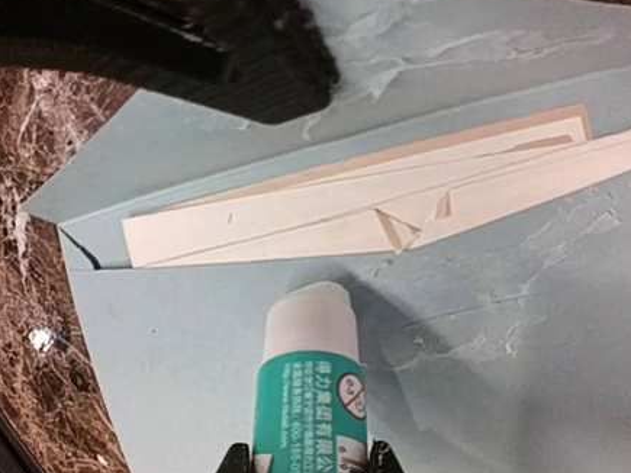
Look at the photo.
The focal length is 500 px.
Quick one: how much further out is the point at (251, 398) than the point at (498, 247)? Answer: It's 0.027 metres deeper.
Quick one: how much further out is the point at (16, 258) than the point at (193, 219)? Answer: It's 0.028 metres deeper.
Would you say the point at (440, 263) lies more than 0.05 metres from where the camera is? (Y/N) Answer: Y
